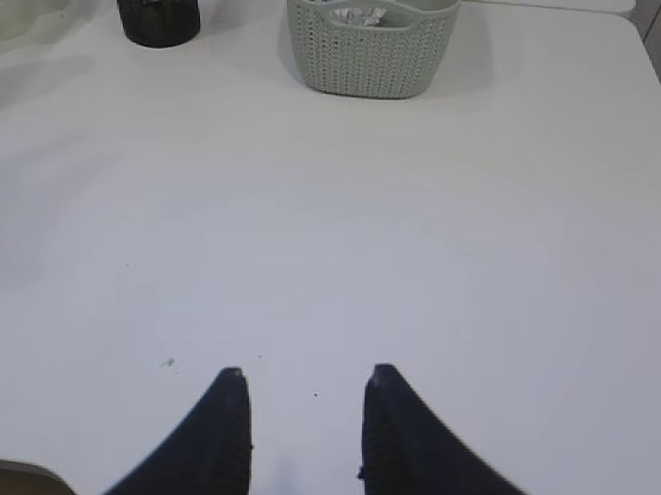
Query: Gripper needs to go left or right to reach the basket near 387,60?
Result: Right
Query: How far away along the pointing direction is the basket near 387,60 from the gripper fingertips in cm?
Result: 42.7 centimetres
